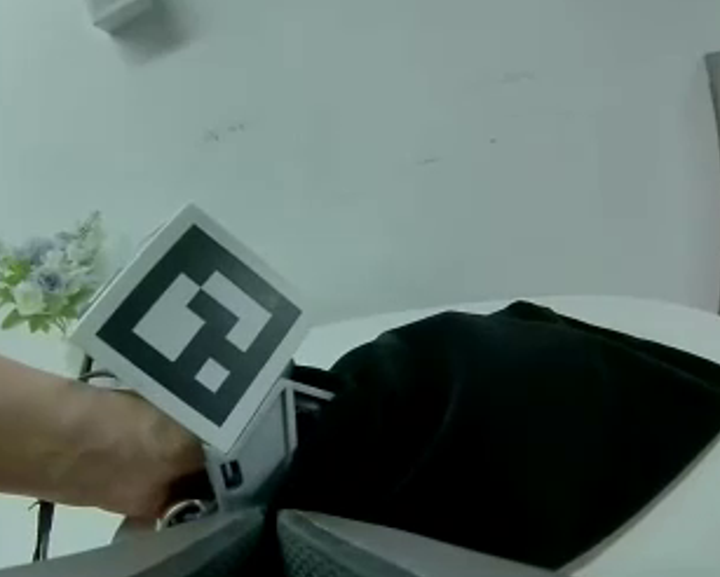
<question>distance camera the spot at (519, 43)
[centimeters] Answer in JSON.</question>
<answer>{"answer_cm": 50.9}</answer>
<question>Could you figure out which of the spot at (573, 132) and the spot at (303, 31) is farther away? Answer in JSON.</question>
<answer>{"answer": "spot at (573, 132)"}</answer>
<question>What's the range from the camera to the spot at (247, 99), in centimeters? Answer in JSON.</question>
<answer>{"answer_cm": 47.5}</answer>
